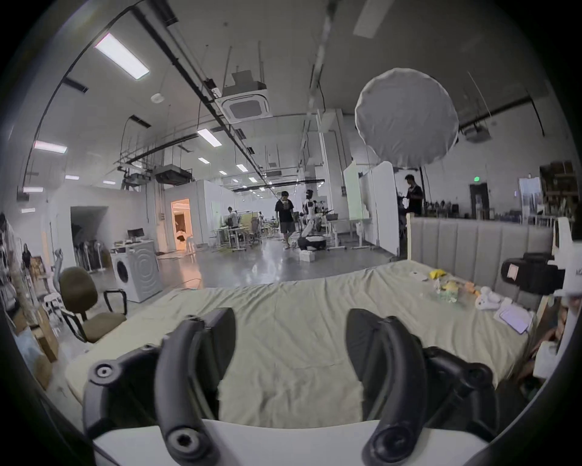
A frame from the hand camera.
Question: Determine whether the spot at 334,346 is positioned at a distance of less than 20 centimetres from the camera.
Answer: Nope

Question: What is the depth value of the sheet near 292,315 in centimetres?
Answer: 69.0

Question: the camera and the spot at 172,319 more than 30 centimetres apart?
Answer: Yep

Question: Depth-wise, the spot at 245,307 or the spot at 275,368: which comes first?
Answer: spot at 275,368

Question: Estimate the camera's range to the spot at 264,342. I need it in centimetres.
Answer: 51.9

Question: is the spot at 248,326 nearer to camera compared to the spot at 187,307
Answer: Yep

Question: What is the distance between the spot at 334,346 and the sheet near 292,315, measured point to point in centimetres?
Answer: 25.9

